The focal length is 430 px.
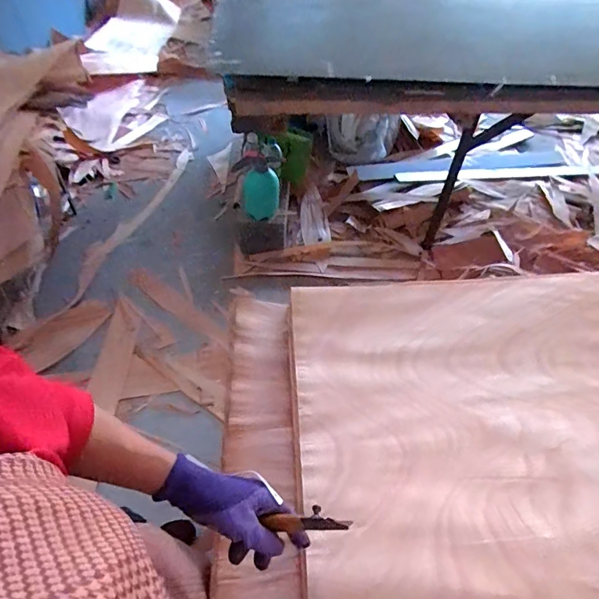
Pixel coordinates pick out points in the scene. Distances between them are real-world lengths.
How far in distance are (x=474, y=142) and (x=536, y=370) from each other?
1.060 meters

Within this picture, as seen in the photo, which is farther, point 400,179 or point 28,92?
point 400,179

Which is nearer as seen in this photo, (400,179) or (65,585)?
(65,585)

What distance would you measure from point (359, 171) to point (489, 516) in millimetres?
1796

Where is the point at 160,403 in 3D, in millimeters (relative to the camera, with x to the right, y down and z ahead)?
(-464, 346, 1431)

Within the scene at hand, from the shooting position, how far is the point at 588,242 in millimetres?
1915

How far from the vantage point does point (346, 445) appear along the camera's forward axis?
1.964 feet

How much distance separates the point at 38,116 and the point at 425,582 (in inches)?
71.21

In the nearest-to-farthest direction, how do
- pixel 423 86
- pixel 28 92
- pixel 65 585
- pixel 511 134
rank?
pixel 65 585, pixel 423 86, pixel 28 92, pixel 511 134

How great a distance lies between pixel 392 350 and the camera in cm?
69.5

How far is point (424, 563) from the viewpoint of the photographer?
487 millimetres

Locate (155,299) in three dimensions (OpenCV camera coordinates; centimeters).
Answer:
(-58.1, -0.1, 173.2)

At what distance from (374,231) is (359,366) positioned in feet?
4.372

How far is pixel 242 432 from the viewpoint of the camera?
66.2 cm

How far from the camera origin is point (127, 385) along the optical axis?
4.926 ft

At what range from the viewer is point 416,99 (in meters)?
1.225

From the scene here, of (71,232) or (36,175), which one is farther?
(71,232)

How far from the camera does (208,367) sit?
147.8 centimetres

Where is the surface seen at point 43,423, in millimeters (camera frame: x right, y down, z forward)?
(-198, 95, 330)

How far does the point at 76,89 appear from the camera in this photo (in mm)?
1678

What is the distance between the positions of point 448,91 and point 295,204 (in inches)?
34.74

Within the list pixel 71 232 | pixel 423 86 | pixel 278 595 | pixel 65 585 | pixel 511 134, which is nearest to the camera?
pixel 65 585

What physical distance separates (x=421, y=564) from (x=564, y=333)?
0.445 meters
